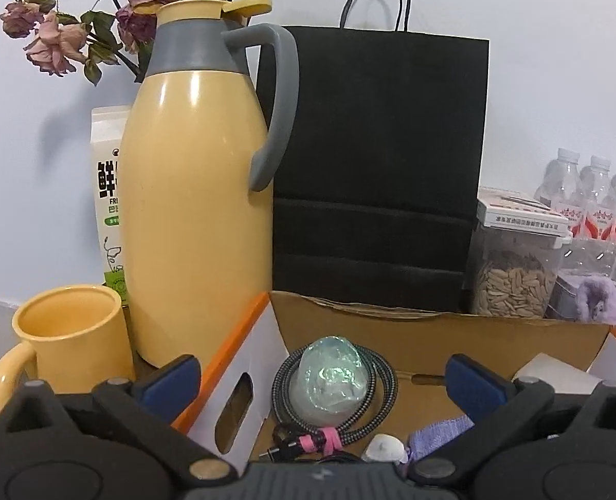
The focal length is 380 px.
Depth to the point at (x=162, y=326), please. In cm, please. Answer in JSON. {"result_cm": 29.5}
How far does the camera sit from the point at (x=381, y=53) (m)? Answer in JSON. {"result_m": 0.369}
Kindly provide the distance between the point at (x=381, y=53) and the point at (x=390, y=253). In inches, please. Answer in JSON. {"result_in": 8.8}
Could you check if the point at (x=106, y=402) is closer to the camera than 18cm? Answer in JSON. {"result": true}
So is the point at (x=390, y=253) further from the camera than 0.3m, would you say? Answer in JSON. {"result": true}
